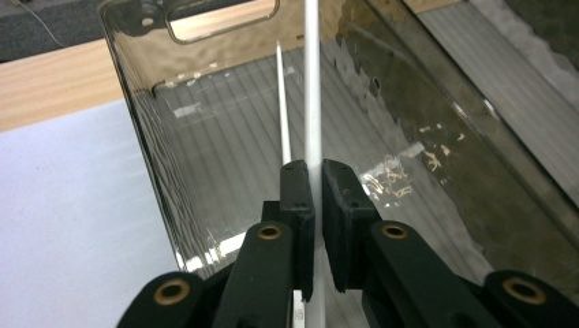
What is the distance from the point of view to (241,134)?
8.86 inches

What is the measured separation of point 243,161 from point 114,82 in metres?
0.153

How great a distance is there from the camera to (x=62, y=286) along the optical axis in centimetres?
18.0

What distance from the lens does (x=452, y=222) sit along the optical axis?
0.647ft

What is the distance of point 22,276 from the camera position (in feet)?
0.597

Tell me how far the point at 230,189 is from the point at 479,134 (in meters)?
0.154

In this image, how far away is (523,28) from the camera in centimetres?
26.7

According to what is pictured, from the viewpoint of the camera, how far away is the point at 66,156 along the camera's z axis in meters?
0.215

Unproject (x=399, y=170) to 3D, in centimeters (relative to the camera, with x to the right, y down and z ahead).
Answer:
(8.1, 0.4, 21.8)

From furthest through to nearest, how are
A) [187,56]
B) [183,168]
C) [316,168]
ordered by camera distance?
[187,56] > [183,168] > [316,168]

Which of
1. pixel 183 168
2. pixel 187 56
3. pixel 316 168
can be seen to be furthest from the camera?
pixel 187 56

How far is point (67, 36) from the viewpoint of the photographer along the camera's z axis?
3.679 ft

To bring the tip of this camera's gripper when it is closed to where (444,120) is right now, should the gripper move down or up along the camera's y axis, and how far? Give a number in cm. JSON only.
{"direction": "up", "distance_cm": 3.2}

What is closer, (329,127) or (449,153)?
(449,153)

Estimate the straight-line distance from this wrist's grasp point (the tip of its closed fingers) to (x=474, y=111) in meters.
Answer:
0.102

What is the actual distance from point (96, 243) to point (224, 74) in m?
0.156

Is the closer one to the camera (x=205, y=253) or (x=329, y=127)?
(x=205, y=253)

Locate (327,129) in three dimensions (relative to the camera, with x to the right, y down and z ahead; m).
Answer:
(0.029, -0.027, 0.230)

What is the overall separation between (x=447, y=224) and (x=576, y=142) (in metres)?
0.140

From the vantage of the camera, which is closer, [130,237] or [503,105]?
[130,237]

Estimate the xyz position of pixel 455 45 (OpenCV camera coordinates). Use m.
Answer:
(0.154, -0.110, 0.273)

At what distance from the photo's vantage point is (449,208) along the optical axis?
19.5 centimetres

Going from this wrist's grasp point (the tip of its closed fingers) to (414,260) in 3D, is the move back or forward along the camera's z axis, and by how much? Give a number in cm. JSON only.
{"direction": "back", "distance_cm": 5.4}

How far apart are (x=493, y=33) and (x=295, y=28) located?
193 mm

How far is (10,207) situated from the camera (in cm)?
19.9

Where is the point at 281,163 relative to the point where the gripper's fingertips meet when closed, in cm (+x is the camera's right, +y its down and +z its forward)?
(-1.5, -0.8, 10.4)

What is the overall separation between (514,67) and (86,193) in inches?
14.39
